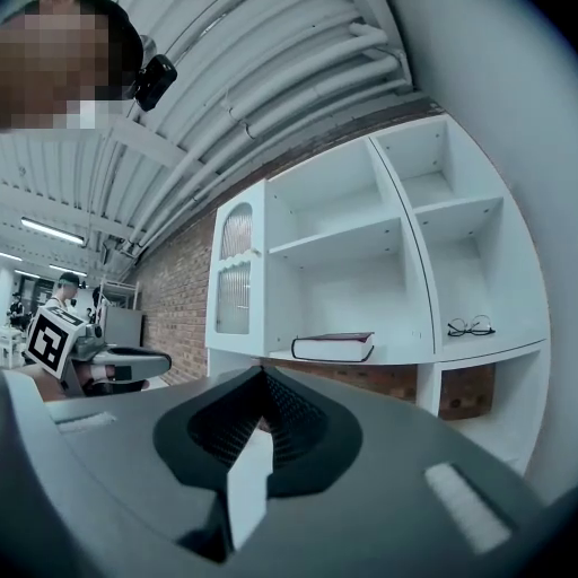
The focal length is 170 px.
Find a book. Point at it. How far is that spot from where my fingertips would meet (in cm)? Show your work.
Where the fingertips would meet: pixel (257, 366), depth ≈ 10.7 cm
Book: pixel (332, 344), depth ≈ 32.6 cm
Forward = object depth - fingertip depth = 32.6 - 10.7 = 21.9 cm
Right of the fingertips ≈ 13.9 cm
Down from the fingertips ≈ 6.7 cm
Straight-line distance = √(forward² + right² + down²) = √(21.9² + 13.9² + 6.7²) = 26.8 cm
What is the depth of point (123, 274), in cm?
360.9
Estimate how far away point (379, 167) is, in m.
0.378
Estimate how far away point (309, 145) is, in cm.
92.7
